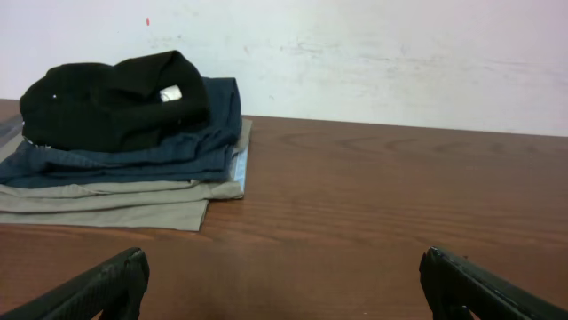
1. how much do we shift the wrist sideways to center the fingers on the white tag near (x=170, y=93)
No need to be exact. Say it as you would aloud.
Seventeen centimetres left
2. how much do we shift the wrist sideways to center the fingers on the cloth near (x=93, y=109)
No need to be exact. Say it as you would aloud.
Twenty-four centimetres left
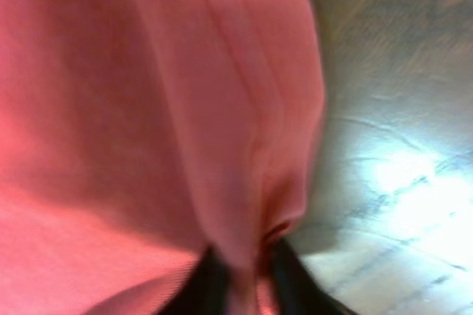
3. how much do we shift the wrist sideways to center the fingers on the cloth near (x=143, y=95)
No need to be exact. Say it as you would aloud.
Three centimetres left
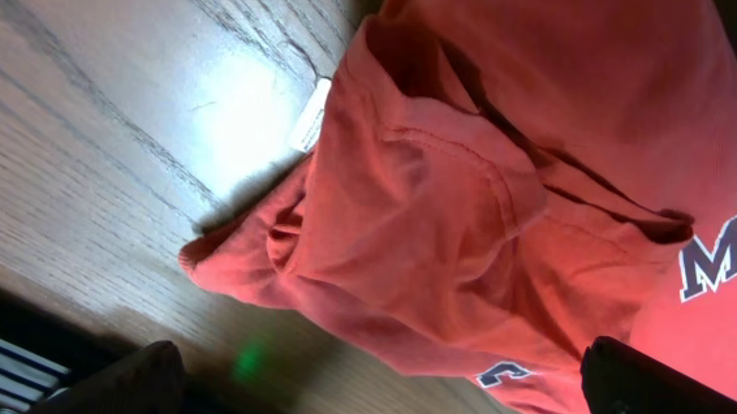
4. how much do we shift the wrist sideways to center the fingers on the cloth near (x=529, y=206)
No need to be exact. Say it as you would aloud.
Six centimetres right
